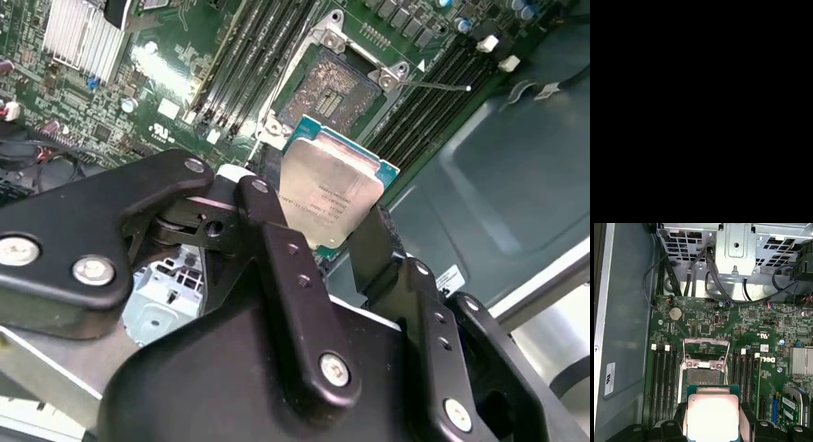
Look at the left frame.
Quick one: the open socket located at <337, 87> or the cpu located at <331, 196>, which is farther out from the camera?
open socket
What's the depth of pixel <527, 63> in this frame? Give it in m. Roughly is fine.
0.24
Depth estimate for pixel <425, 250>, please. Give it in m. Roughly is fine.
0.24
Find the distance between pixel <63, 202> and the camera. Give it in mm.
71
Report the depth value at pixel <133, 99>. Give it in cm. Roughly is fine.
26
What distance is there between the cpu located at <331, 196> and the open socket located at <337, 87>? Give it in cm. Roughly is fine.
13
